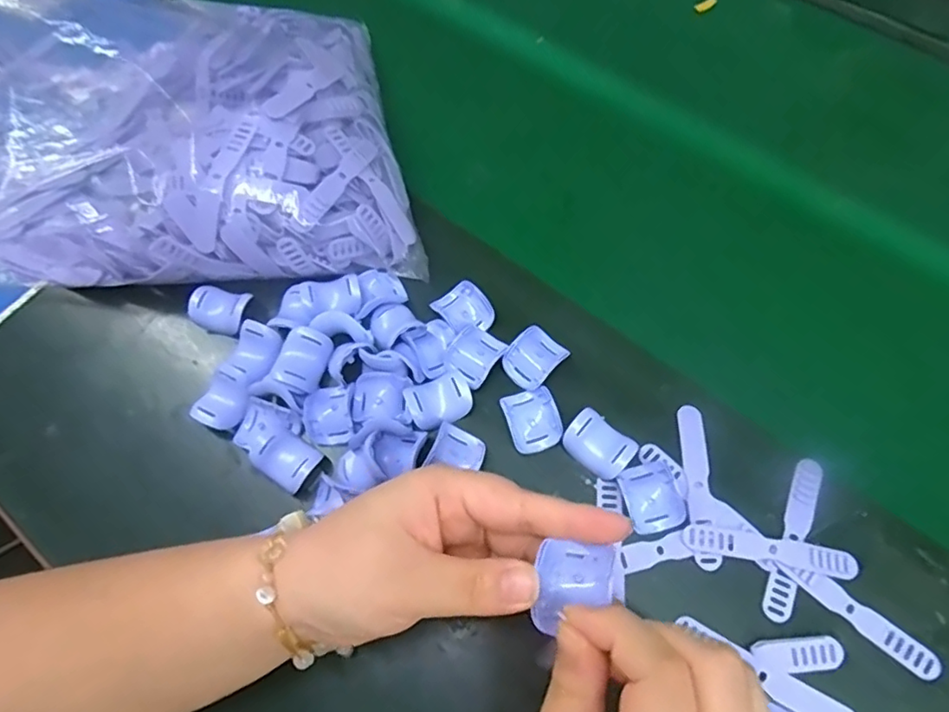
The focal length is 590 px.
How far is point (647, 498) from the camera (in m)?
0.332
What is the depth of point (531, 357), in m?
0.366
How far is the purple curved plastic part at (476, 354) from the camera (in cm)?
37.4
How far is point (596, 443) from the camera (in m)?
0.338
